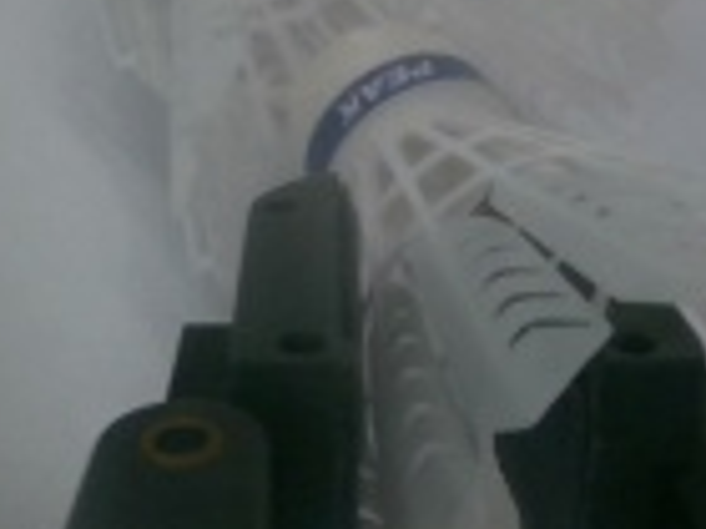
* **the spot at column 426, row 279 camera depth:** 94mm
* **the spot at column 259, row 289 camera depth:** 82mm
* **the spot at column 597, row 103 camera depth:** 150mm
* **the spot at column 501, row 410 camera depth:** 83mm
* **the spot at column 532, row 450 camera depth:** 81mm
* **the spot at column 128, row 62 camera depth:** 160mm
